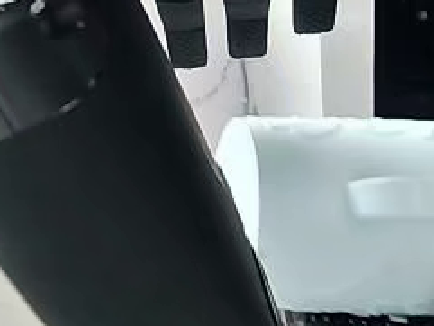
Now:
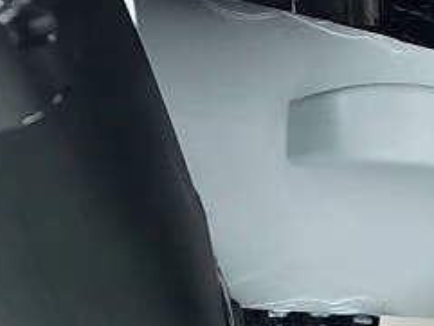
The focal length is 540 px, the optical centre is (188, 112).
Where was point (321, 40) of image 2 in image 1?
moved
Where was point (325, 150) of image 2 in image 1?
moved
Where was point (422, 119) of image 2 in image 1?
moved
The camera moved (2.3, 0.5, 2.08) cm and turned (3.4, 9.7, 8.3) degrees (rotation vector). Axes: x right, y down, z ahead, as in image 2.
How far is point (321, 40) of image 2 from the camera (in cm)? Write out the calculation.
Match in image 1: it moved, so can't triangulate
Depth ≈ 11.1 cm
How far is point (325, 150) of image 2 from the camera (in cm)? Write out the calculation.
Match in image 1: it moved, so can't triangulate
Depth ≈ 10.8 cm
